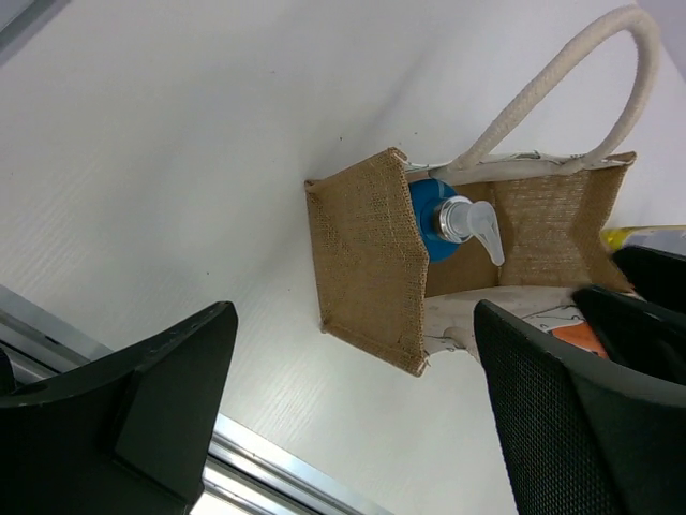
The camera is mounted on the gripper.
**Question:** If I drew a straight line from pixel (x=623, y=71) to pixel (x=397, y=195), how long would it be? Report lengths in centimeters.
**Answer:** They're about 49.6 centimeters apart.

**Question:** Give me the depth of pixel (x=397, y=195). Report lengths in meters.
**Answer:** Pixel (x=397, y=195) sits about 0.247 meters away.

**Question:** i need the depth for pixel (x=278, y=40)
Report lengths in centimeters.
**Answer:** Roughly 36.3 centimeters.

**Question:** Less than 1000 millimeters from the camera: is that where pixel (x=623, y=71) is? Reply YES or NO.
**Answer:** YES

